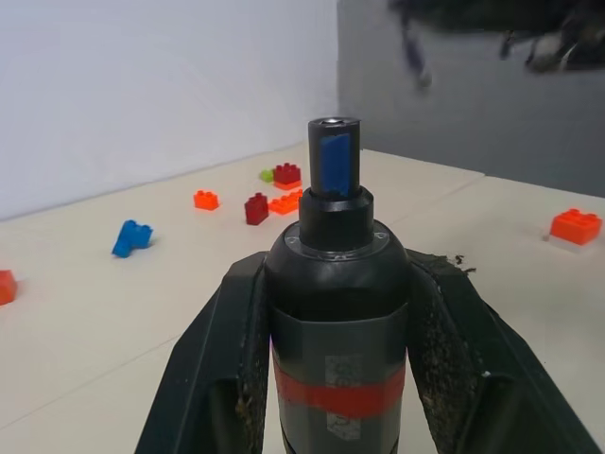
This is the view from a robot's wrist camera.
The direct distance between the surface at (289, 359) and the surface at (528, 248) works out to 15.7 inches.
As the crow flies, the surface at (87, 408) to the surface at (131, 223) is 9.1 inches.
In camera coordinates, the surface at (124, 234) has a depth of 16.5 inches.
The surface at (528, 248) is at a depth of 15.7 inches.
